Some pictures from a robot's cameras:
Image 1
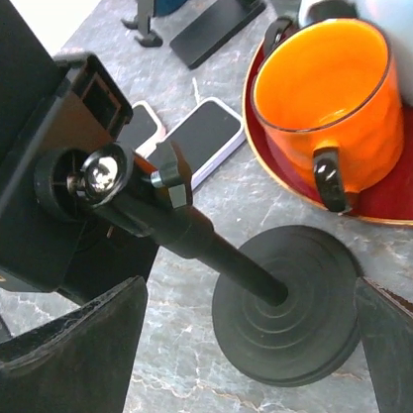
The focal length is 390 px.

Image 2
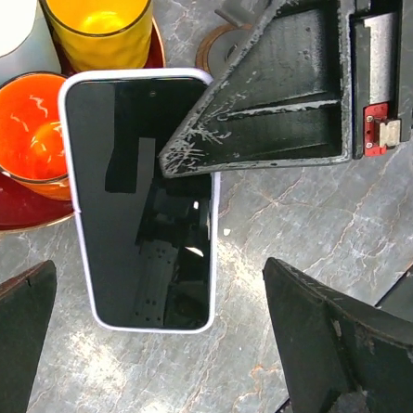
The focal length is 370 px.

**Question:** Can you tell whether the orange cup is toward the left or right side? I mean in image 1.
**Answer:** right

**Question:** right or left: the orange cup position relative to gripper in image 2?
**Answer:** left

